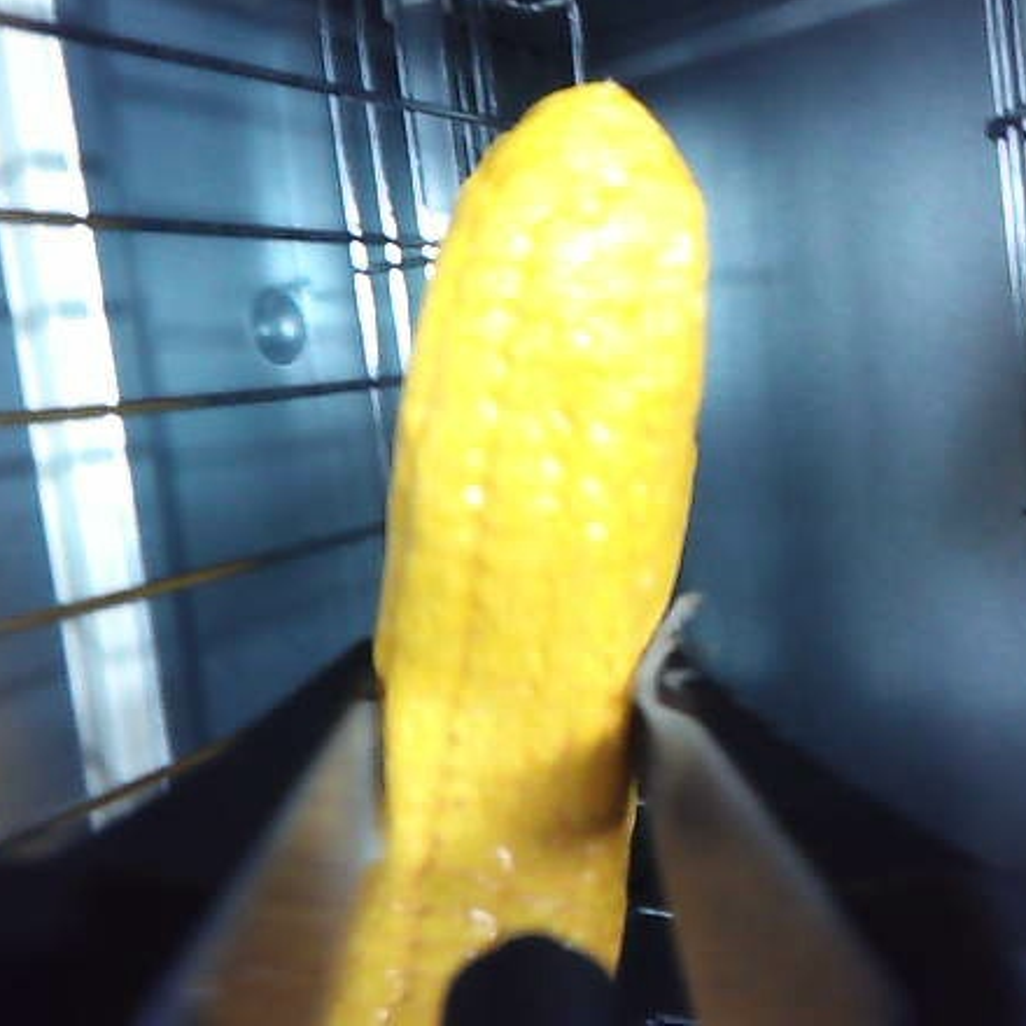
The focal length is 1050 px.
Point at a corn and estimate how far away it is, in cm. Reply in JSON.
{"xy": [558, 493], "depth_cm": 10.9}
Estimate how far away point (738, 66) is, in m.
0.292
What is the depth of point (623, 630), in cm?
11.4
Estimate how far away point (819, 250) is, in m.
0.291
